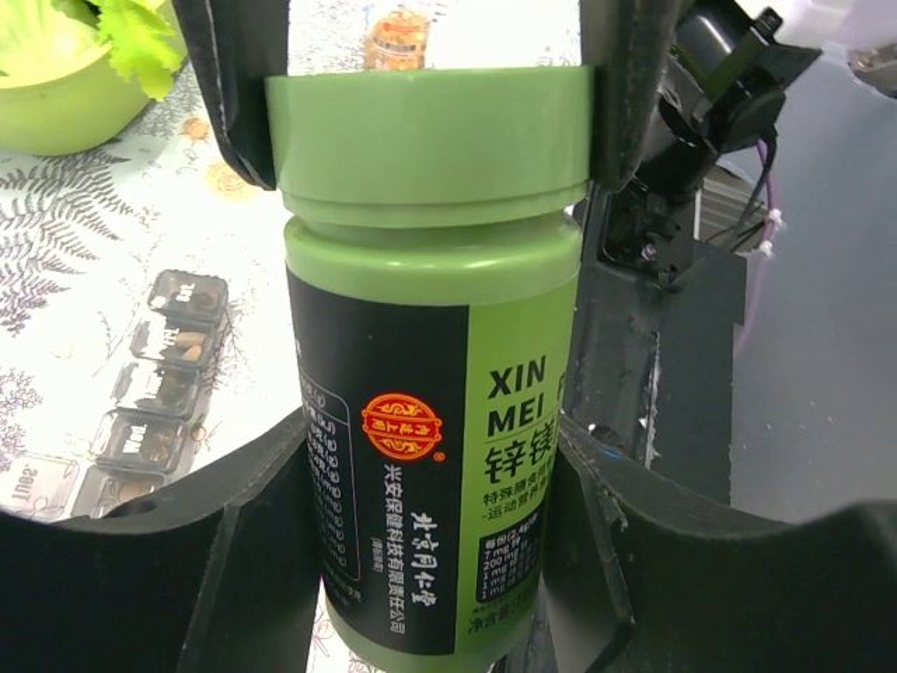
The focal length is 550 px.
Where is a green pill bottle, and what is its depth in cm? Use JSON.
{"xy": [428, 182], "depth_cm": 6.8}
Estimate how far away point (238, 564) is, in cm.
7.7
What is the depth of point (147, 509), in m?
0.07
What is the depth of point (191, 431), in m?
0.30
